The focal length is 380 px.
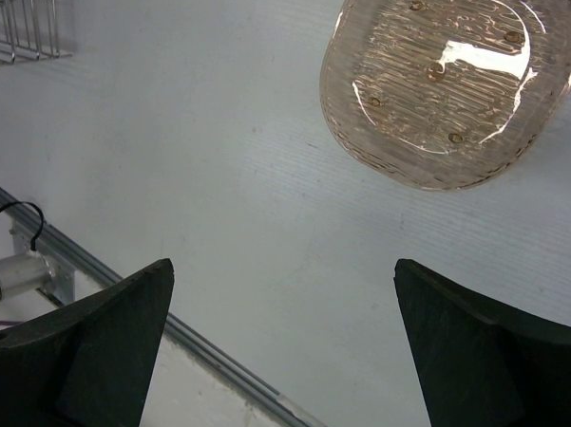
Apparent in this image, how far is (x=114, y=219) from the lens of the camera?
1.662 feet

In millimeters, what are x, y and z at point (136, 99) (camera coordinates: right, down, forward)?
(-170, -131, 423)

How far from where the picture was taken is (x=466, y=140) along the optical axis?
242 mm

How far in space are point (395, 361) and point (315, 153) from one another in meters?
0.19

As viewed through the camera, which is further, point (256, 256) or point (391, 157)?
point (256, 256)

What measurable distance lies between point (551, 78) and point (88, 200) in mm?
542

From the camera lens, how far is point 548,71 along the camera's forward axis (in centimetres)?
21.0

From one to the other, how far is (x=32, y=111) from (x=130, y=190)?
0.794 feet

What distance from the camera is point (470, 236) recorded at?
264 millimetres

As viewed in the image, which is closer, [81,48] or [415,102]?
[415,102]

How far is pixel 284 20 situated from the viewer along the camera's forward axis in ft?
0.99

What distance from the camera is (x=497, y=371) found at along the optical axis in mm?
78

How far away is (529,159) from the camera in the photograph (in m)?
0.23

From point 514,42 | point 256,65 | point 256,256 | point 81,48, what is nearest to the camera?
point 514,42

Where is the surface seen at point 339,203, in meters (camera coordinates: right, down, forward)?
(0.045, -0.008, 0.315)

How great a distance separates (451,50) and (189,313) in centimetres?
39.4

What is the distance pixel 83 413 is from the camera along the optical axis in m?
0.08

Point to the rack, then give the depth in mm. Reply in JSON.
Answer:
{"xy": [26, 24], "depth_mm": 507}
